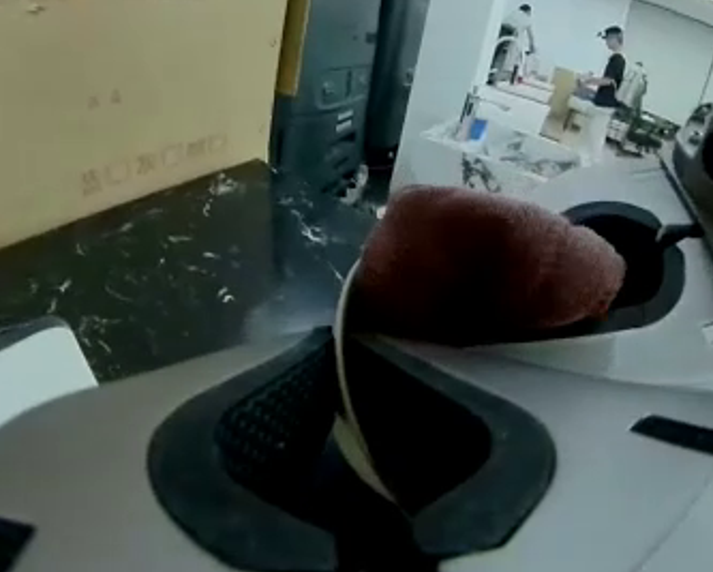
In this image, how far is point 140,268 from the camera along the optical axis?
0.247 meters

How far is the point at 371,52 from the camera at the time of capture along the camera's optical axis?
3.183ft

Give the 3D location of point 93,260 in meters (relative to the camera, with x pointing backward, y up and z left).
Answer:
(-0.240, 0.008, 0.230)

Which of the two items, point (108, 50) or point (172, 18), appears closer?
point (108, 50)

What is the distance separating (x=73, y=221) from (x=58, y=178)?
0.154 feet

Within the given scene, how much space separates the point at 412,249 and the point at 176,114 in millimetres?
353

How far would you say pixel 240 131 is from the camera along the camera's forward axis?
0.408 metres

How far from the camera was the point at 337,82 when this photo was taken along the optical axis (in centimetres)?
86.9

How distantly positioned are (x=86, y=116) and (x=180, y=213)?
13.8 centimetres

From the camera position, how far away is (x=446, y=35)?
3.018 ft

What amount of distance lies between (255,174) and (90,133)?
0.656 feet

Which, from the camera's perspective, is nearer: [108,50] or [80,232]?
[108,50]

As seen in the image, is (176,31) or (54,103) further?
(176,31)

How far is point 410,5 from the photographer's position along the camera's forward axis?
107.7 cm

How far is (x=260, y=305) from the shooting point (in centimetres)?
25.1

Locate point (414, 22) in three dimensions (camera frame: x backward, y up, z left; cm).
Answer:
(-115.7, 119.2, -29.7)

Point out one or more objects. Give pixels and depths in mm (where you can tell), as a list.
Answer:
- reddish-brown cloth (489,264): 94 mm
- tan bowl (345,388)

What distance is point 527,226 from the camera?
0.299 feet
